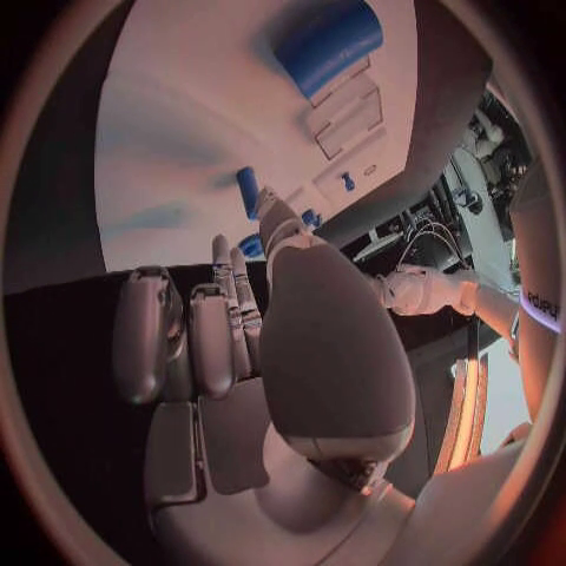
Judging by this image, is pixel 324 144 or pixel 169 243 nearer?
pixel 324 144

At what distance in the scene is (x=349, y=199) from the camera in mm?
277

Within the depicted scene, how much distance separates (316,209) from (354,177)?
7.8cm

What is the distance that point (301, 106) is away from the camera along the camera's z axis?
9.6 cm

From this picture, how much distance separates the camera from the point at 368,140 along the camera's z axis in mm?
144

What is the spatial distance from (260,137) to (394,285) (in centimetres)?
36.8

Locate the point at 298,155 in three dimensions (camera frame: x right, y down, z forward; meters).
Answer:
(0.021, -0.106, 0.144)

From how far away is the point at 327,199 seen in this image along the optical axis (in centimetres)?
24.5

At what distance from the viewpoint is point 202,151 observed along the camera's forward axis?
97 millimetres

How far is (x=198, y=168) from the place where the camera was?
10.8 centimetres

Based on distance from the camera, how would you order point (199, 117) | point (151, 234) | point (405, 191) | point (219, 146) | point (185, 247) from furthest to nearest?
point (405, 191)
point (185, 247)
point (151, 234)
point (219, 146)
point (199, 117)

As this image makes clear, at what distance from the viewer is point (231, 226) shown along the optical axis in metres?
0.216

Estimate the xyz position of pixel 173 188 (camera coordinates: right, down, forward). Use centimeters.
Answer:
(-9.2, -6.6, 11.1)

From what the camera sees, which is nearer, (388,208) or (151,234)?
(151,234)

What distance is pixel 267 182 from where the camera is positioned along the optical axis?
16.4 centimetres

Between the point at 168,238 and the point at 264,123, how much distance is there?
15.3 centimetres

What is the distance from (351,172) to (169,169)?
219 mm

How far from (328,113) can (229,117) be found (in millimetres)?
76

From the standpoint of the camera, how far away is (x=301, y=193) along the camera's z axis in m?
0.208

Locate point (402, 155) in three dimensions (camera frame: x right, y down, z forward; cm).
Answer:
(20.9, -17.3, 18.6)

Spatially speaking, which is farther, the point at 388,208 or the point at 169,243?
the point at 388,208

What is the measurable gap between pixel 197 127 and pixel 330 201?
0.228 m

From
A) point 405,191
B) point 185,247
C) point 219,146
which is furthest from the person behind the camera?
point 405,191
